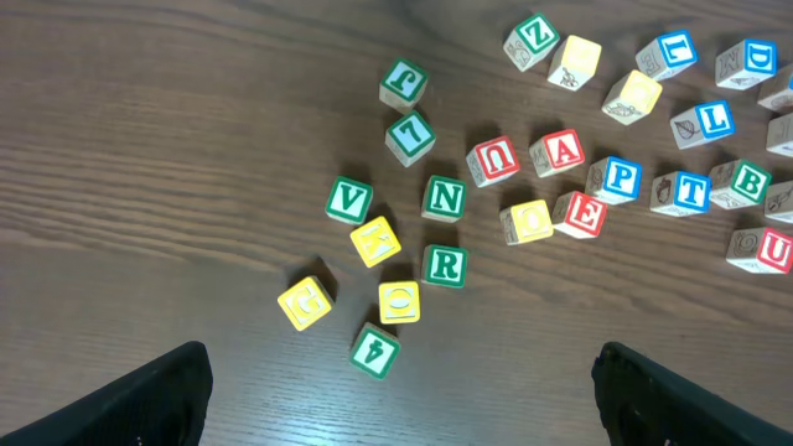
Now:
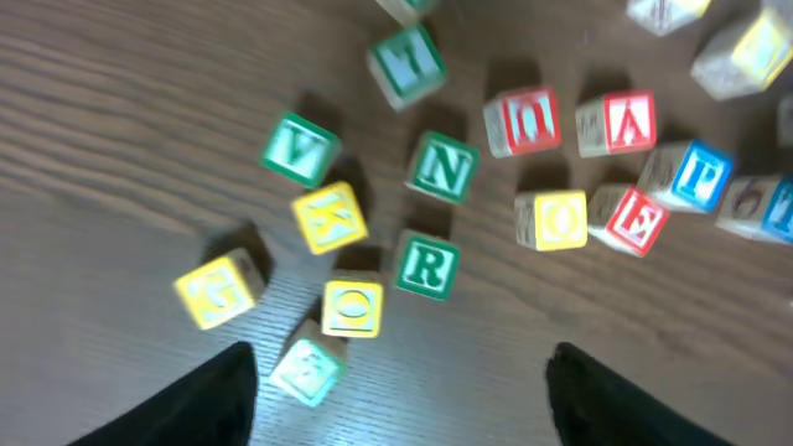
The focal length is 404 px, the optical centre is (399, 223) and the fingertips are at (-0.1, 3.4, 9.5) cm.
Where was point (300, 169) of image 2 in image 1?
[351, 211]
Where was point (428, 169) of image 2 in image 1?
[435, 199]
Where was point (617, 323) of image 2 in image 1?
[598, 296]
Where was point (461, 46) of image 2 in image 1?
[444, 120]
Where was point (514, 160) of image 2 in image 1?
[493, 187]
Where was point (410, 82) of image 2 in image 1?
[414, 146]
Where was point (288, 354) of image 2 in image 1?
[359, 341]
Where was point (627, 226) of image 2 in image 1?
[579, 217]
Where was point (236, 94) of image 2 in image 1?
[300, 174]
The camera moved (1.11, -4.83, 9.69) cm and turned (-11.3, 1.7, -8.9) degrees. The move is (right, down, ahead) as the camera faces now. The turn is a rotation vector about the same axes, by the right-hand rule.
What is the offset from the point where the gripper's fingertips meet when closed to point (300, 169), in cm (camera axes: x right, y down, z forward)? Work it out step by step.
Match in image 1: (351, 211)
Lens distortion: small
Without the rotation = (351, 211) rotated by (11.3, -1.7, 8.9) degrees = (346, 121)
Shift in y = 121 - 169 = -48 px
Pixels from centre = 121 - 223 = -102 px
Depth = (focal length * move down - pixels from centre * move ahead) / shift = (404 * (-4.83) - (-102) * 9.69) / (-48) = (-1951.32 - (-988.38)) / (-48) = -962.94 / (-48) = 20.1 cm
Right of the camera = (x - centre x) * depth / focal length = (300 - 399) * 20.1 / 404 = -4.9 cm
Down from the camera = (y - centre y) * depth / focal length = (169 - 223) * 20.1 / 404 = -2.7 cm
From the fingertips = (right, down, depth) - fingertips = (-4.9, -2.7, 20.1) - (-0.1, 3.4, 9.5) = (-4.8, -6.1, 10.6) cm
Would the fingertips close on that exact spot? no
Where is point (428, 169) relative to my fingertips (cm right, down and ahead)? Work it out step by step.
Match in image 1: (435, 199)
Lens distortion: small
Without the rotation = (435, 199) rotated by (11.3, -1.7, 8.9) degrees = (434, 123)
Shift in y = 123 - 169 = -46 px
Pixels from centre = 123 - 223 = -100 px
Depth = (focal length * move down - pixels from centre * move ahead) / shift = (404 * (-4.83) - (-100) * 9.69) / (-46) = (-1951.32 - (-969)) / (-46) = -982.32 / (-46) = 21.4 cm
Right of the camera = (x - centre x) * depth / focal length = (428 - 399) * 21.4 / 404 = 1.5 cm
Down from the camera = (y - centre y) * depth / focal length = (169 - 223) * 21.4 / 404 = -2.9 cm
From the fingertips = (right, down, depth) - fingertips = (1.5, -2.9, 21.4) - (-0.1, 3.4, 9.5) = (1.6, -6.3, 11.9) cm
Would the fingertips close on that exact spot? no
